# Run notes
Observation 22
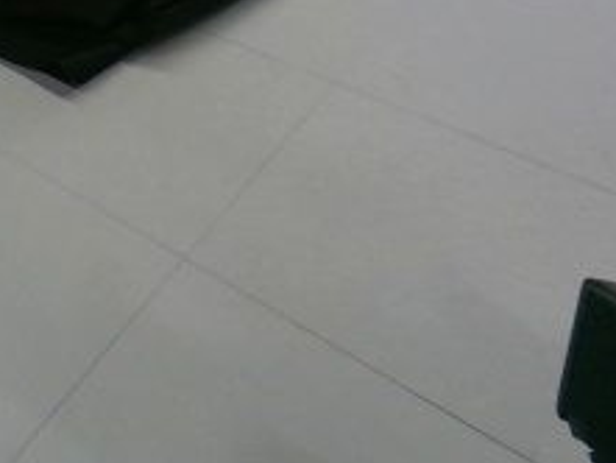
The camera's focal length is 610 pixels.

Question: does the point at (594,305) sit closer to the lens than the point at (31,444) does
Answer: yep

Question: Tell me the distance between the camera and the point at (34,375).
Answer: around 0.161 m

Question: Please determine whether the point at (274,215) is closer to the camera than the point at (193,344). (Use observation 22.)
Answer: nope

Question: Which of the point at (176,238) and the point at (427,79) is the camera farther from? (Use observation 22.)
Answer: the point at (427,79)

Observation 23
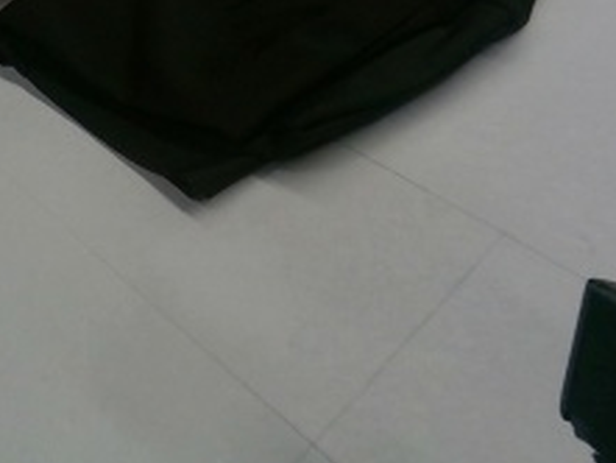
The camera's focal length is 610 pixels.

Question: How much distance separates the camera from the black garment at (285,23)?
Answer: around 0.244 m

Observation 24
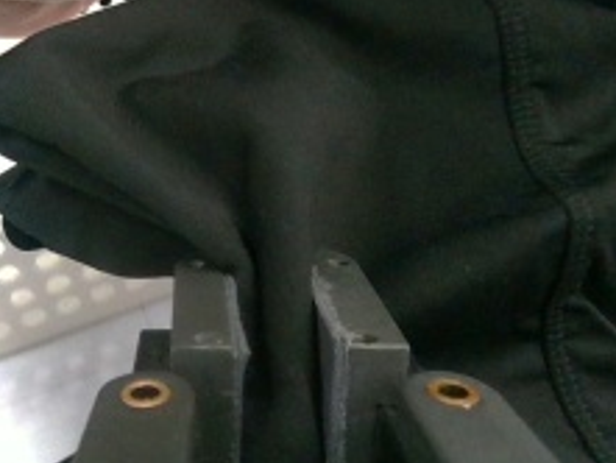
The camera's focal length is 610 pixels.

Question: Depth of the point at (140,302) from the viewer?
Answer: around 0.251 m

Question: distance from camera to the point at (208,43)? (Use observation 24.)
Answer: around 0.107 m

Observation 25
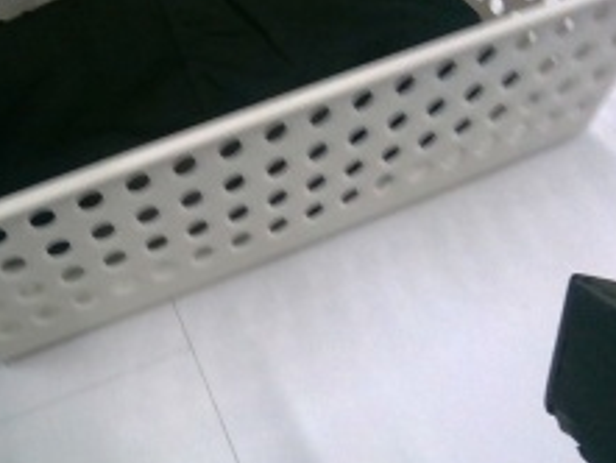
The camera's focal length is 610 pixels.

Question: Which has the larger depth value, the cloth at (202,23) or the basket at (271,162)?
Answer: the cloth

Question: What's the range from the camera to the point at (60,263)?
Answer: around 0.181 m

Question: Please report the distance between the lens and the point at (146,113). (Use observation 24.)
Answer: around 0.100 m

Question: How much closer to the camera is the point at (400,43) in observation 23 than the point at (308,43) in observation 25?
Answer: 0.055 m

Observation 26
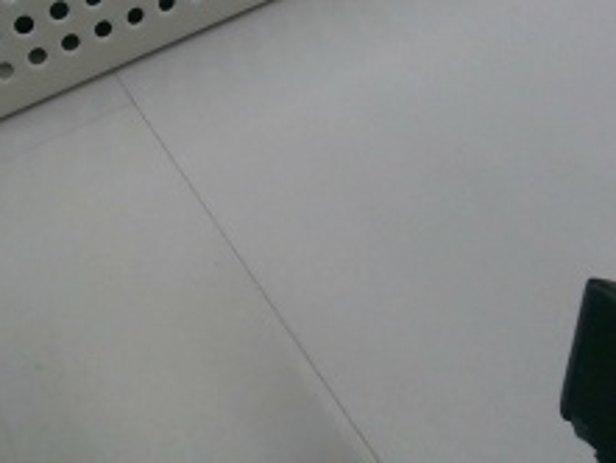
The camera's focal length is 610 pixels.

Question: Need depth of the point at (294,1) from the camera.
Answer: around 0.293 m

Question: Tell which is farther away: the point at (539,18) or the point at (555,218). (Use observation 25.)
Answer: the point at (555,218)

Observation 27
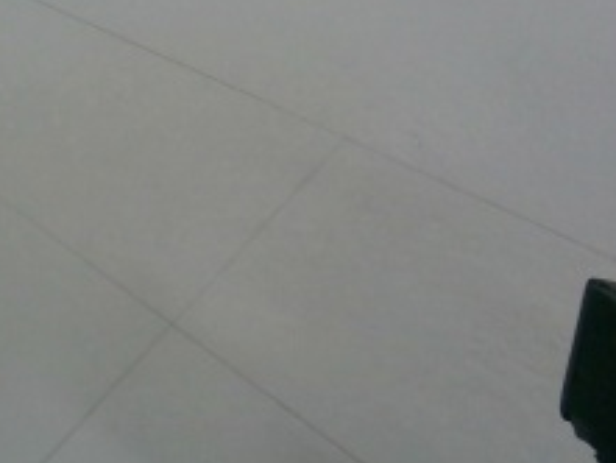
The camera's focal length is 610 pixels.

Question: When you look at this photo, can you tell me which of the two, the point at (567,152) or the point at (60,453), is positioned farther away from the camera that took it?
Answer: the point at (567,152)

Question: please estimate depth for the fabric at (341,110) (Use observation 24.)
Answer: around 0.113 m

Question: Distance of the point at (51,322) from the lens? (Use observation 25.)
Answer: around 0.202 m

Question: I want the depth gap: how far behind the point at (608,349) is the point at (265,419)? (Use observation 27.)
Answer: around 0.069 m

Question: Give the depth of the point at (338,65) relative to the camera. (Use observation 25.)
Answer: around 0.284 m

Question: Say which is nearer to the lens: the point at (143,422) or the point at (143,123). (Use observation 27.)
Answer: the point at (143,422)

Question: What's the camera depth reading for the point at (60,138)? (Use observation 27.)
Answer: around 0.227 m

